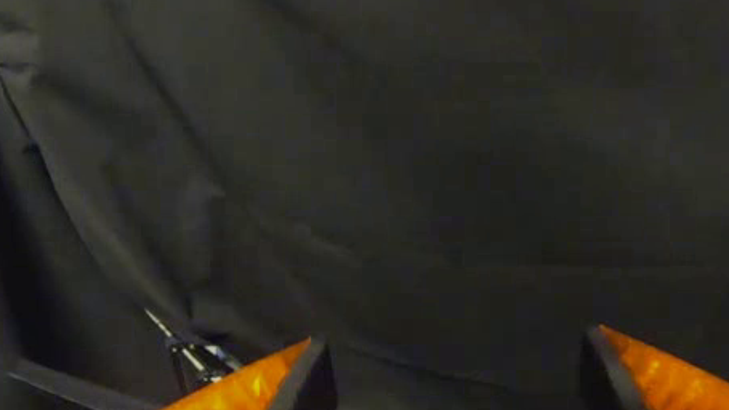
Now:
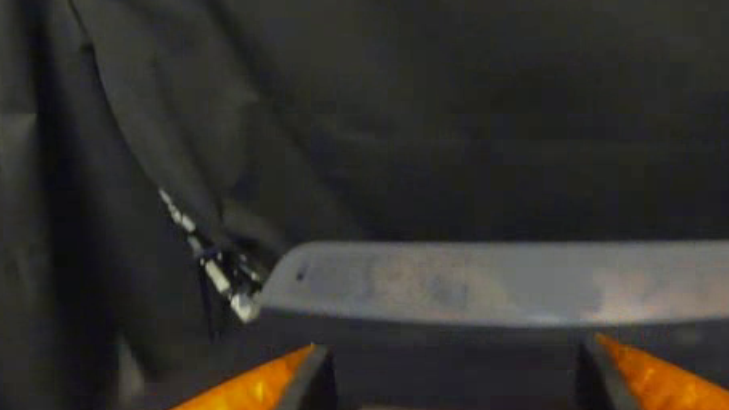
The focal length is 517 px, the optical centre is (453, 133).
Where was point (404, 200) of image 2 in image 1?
[378, 308]
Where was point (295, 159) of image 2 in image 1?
[262, 260]
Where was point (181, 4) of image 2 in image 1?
[130, 96]
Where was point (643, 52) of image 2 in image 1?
[647, 181]
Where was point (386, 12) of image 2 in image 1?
[353, 128]
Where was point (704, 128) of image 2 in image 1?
[705, 254]
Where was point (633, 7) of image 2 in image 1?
[641, 134]
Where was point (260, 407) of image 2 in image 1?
on the gripper
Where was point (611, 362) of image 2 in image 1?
on the gripper
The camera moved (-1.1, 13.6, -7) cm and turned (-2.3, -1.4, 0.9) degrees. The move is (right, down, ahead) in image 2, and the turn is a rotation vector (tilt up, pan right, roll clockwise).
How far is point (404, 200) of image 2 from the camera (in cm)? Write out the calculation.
Same point in image 1: (378, 308)
Lens distortion: too large to triangulate
Depth by eye ≈ 74.3 cm
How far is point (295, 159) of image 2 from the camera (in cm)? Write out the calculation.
Same point in image 1: (262, 260)
Lens distortion: too large to triangulate
Depth by eye ≈ 75.0 cm
